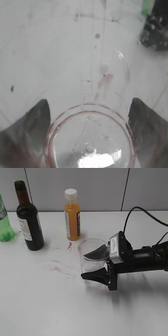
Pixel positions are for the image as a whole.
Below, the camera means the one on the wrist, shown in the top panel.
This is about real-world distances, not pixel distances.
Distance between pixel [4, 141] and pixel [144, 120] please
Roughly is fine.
The distance is about 0.07 m.

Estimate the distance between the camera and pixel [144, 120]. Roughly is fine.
The depth is 0.10 m.

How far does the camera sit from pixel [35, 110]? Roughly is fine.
That's 0.11 m.

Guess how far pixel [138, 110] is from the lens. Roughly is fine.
Roughly 0.10 m from the viewpoint.

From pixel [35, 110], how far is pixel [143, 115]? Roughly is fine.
My estimate is 0.06 m.

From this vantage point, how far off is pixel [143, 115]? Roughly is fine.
Approximately 0.10 m.

